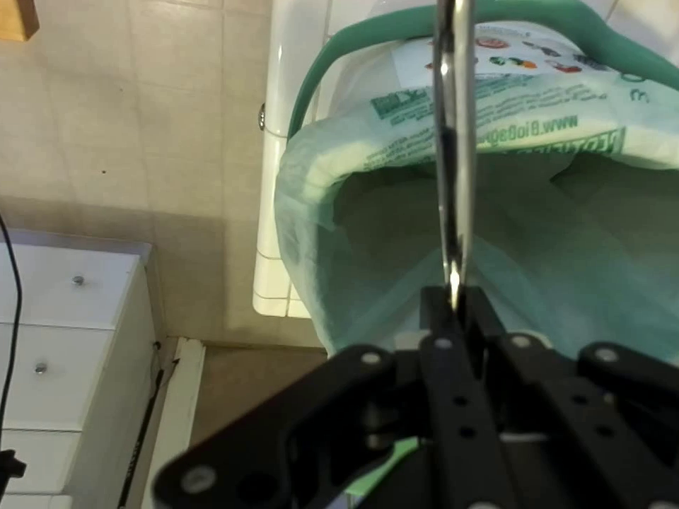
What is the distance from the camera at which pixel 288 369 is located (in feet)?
7.99

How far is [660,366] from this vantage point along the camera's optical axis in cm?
11.3

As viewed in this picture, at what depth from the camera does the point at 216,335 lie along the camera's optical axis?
2.33 meters

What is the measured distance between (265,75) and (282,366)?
56.06 inches

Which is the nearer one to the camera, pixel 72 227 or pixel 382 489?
pixel 382 489

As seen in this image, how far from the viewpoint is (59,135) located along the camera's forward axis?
1.57 m

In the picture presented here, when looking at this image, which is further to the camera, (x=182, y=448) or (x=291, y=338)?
(x=291, y=338)

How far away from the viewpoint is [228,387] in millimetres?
2314

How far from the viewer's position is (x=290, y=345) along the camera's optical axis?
7.913 ft

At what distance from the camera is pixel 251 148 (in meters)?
1.63

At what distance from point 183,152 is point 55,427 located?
0.84 m

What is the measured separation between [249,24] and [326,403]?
140.4 cm

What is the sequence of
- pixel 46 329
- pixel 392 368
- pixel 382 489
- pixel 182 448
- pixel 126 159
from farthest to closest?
pixel 182 448 → pixel 126 159 → pixel 46 329 → pixel 392 368 → pixel 382 489

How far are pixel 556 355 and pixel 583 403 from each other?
2.8cm

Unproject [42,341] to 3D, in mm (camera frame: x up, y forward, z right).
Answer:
(-243, 1493, -831)

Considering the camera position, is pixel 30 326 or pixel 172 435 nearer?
pixel 30 326

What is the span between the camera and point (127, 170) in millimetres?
1667

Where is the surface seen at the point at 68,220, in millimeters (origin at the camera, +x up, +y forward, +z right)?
(117, 1814, -922)

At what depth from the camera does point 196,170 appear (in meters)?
1.68

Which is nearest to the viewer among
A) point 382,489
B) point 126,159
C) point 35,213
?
point 382,489

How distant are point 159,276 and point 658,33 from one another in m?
1.90

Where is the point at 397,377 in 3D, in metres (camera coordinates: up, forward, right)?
(-0.029, 0.121, 0.014)

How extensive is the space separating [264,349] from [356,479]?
238.8cm
